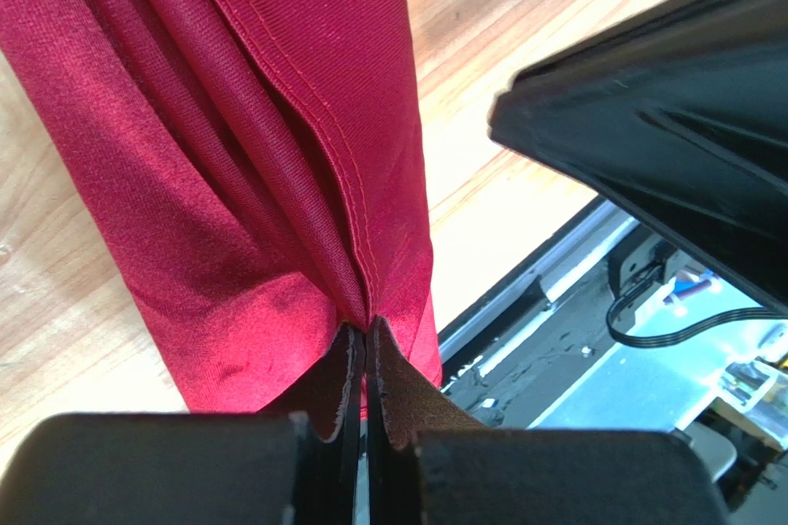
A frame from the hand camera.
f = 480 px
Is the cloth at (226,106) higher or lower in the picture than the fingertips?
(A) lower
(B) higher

(B)

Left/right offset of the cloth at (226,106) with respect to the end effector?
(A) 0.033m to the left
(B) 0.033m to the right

(A)

